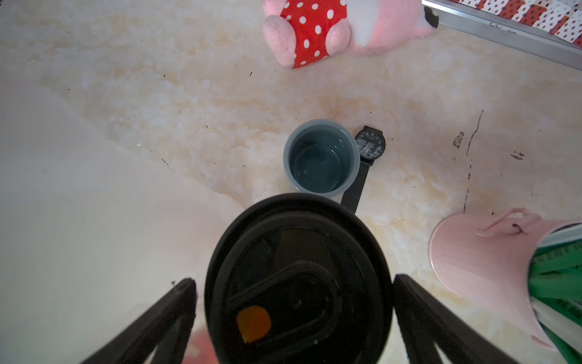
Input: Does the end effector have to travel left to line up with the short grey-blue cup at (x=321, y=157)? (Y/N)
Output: N
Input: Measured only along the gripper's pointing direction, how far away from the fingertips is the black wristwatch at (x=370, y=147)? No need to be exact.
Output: Roughly 20cm
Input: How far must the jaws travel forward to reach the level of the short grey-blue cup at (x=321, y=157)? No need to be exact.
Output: Roughly 19cm
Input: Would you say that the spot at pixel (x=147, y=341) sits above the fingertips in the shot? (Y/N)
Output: N
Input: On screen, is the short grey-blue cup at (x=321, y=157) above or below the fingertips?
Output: Above
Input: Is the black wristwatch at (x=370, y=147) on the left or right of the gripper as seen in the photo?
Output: Right
